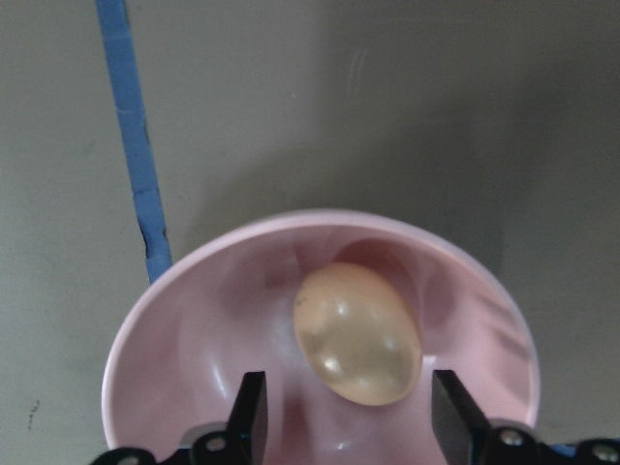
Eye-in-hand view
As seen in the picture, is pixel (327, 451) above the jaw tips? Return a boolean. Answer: false
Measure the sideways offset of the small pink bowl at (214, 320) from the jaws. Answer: left 4.9 cm
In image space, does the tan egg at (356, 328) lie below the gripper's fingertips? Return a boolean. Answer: false
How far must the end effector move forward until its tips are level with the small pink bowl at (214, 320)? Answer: about 1.0 cm
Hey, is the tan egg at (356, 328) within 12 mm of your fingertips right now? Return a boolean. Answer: false
